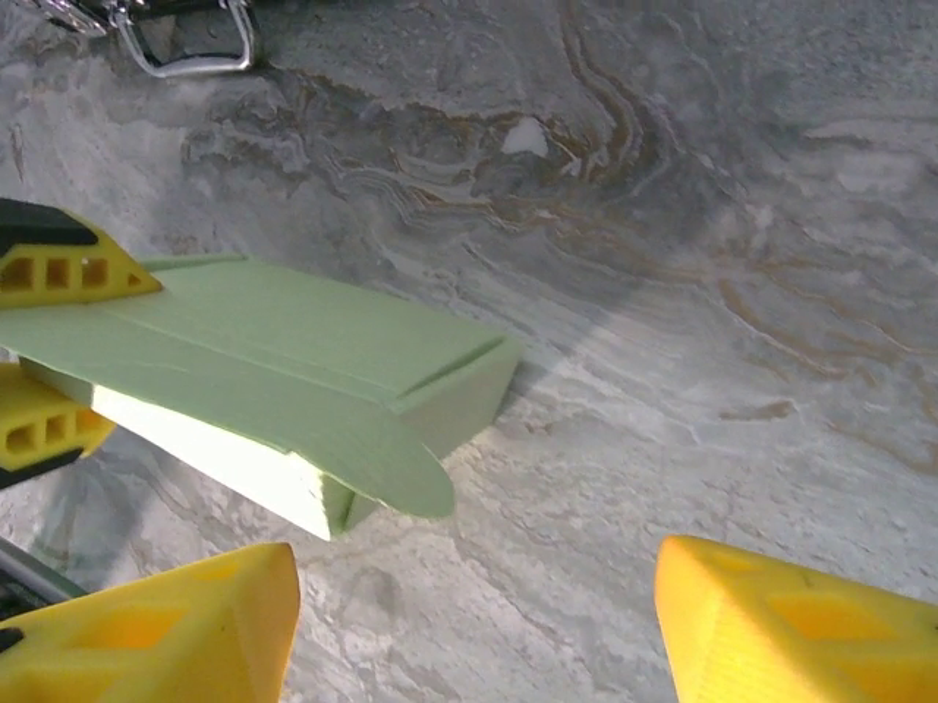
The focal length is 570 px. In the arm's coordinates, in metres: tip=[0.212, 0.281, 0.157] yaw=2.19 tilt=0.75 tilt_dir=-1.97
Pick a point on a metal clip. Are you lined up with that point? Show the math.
Metal clip: at (183, 44)
Spot straight below the gripper: (637, 501)
Gap right in the picture ≈ -0.259 m
Gap up in the picture ≈ 0.277 m
Picture right, in the arm's axes = (cos(yaw), sin(yaw)) = (cos(2.19), sin(2.19)) = (-0.580, 0.814)
Picture up, in the arm's axes = (-sin(yaw), cos(yaw)) = (-0.814, -0.580)
Move = gap right · picture right + gap up · picture up = -0.259 · (-0.580, 0.814) + 0.277 · (-0.814, -0.580) = (-0.075, -0.371) m
Goal = tip + move = (0.212, 0.281) + (-0.075, -0.371) = (0.137, -0.090) m
Distance to move = √((-0.075)² + (-0.371)²) = 0.379 m
Lined up (within 0.02 m)? 0.379 ≥ 0.02, so no
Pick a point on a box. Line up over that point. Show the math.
Box: at (279, 366)
Spot straight below the gripper: (637, 501)
Gap right in the picture ≈ -0.073 m
Gap up in the picture ≈ 0.042 m
Picture right, in the arm's axes = (cos(yaw), sin(yaw)) = (cos(2.19), sin(2.19)) = (-0.580, 0.814)
Picture up, in the arm's axes = (-sin(yaw), cos(yaw)) = (-0.814, -0.580)
Move = gap right · picture right + gap up · picture up = -0.073 · (-0.580, 0.814) + 0.042 · (-0.814, -0.580) = (0.008, -0.084) m
Goal = tip + move = (0.212, 0.281) + (0.008, -0.084) = (0.220, 0.197) m
Distance to move = √(0.008² + (-0.084)²) = 0.084 m
Lined up to begin with (within 0.02 m)? 0.084 ≥ 0.02, so no
